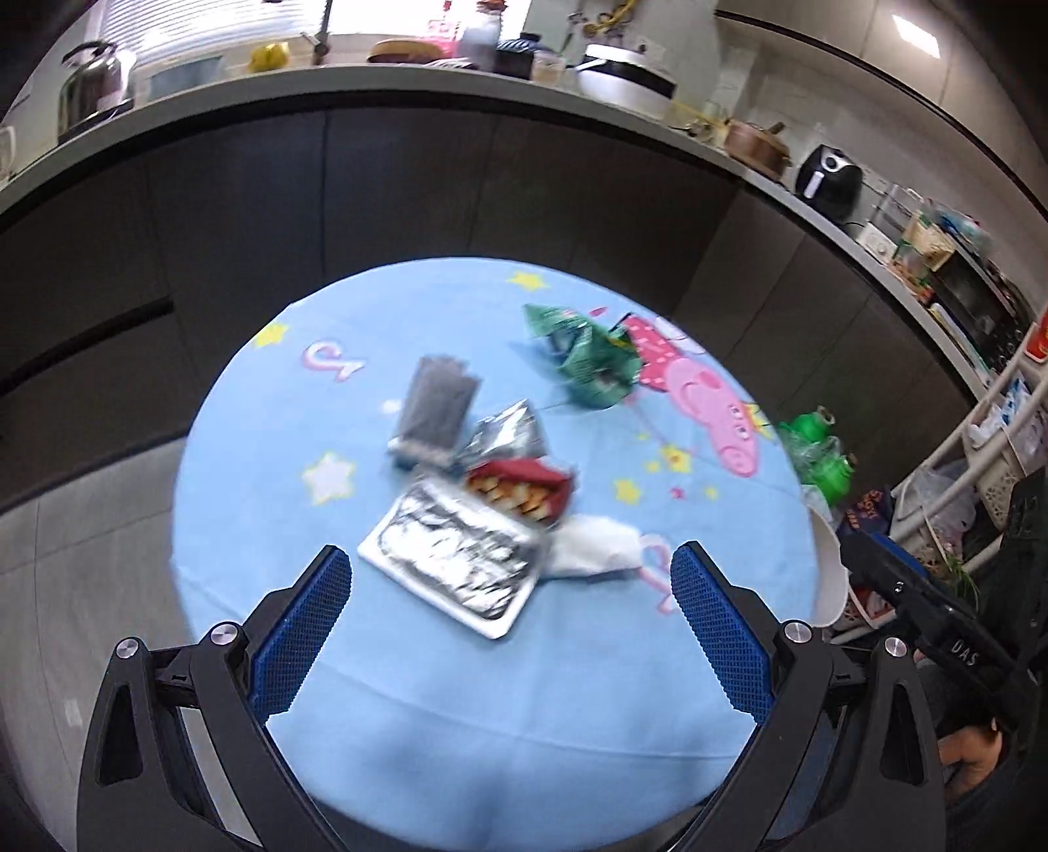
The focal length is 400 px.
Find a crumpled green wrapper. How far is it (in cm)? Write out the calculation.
Location: (590, 361)
Edges: (567, 309), (619, 402)
Size in pixels = sqrt((619 - 567)**2 + (402 - 309)**2) = 107 px
True size ~ 9.4 cm
Distance = focal length * true size / size in pixels = 400 * 9.4 / 107 = 35.1 cm
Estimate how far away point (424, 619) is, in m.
0.204
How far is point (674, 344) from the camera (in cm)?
44.1
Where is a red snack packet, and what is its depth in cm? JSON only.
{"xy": [521, 489], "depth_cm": 23.0}
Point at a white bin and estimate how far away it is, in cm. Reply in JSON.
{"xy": [827, 571], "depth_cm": 44.3}
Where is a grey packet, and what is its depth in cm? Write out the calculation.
Location: (436, 410)
Edges: (418, 464), (453, 357)
Size in pixels = sqrt((453 - 418)**2 + (464 - 357)**2) = 113 px
True size ~ 7.0 cm
Distance = focal length * true size / size in pixels = 400 * 7.0 / 113 = 24.8 cm
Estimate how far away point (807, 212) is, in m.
0.909
